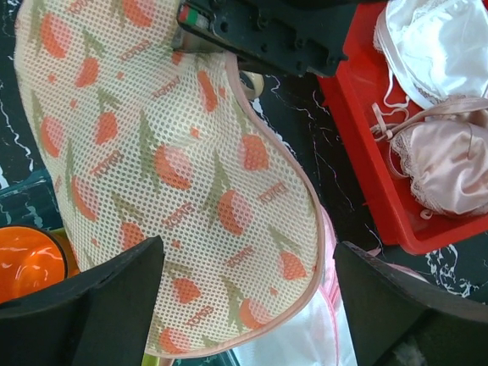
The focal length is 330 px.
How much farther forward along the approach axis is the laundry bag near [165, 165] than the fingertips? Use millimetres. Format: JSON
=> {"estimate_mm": 60}
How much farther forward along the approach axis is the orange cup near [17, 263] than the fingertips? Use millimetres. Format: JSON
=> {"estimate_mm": 85}
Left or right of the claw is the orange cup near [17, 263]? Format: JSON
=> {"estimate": "left"}
